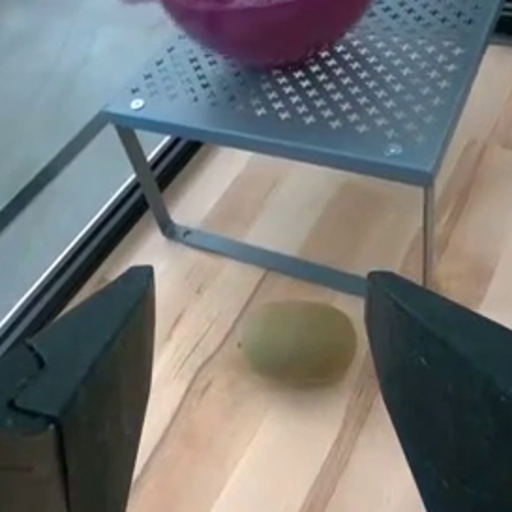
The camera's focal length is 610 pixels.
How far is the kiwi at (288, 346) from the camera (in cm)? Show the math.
True size: about 7.3 cm
Endpoints: (237, 346), (357, 346)
Size in pixels = 357 - 237 = 120 px
Distance from the camera = focal length * true size / size in pixels = 610 * 7.3 / 120 = 37.1 cm
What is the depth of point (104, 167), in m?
1.926
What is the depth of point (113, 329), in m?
0.080
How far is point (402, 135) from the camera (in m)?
0.329
